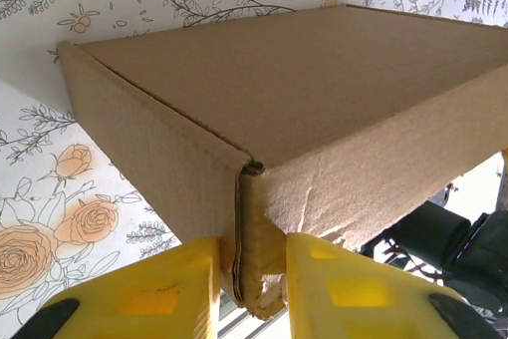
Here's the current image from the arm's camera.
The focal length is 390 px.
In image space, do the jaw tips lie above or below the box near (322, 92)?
below

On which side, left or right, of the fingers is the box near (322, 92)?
right

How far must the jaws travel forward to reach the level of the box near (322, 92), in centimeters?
4 centimeters

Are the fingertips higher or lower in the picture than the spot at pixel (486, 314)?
higher

